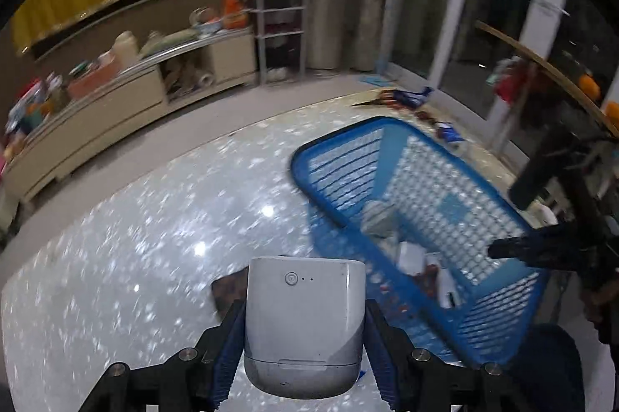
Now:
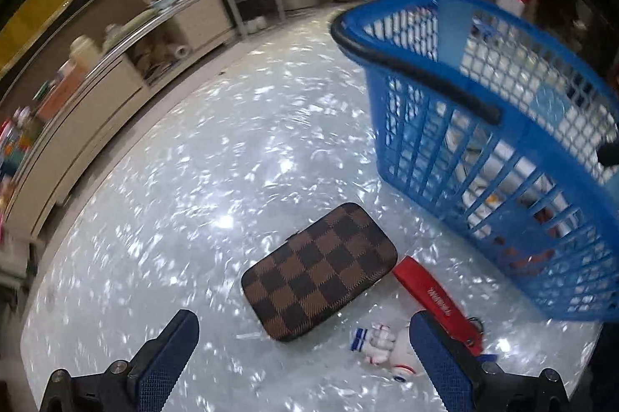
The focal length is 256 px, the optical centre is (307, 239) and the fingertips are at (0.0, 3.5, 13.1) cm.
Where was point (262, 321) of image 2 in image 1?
[218, 310]
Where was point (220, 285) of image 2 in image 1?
[196, 285]
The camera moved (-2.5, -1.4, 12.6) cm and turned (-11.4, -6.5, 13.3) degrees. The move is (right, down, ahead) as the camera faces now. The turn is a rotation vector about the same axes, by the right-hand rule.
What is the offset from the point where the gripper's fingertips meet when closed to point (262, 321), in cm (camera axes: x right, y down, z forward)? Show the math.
In image 1: (218, 310)
Lens distortion: too large to triangulate
Depth ~ 17.2 cm
Right of the camera ~ -3.2 cm
Down from the camera ~ 5.8 cm
From the fingertips = (right, down, depth) - fingertips = (-3.2, 5.8, 17.2) - (0.0, 3.5, 13.1) = (-3.2, 2.3, 4.1) cm
Between the fingers? no
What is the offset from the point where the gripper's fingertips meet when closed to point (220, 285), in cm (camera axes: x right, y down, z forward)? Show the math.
In image 1: (196, 285)
Lens distortion: too large to triangulate
Depth ~ 20.6 cm
Right of the camera ~ -7.4 cm
Down from the camera ~ 3.9 cm
From the fingertips = (right, down, depth) - fingertips = (-7.4, 3.9, 20.6) - (0.0, 3.5, 13.1) = (-7.4, 0.4, 7.5) cm
Between the fingers? no
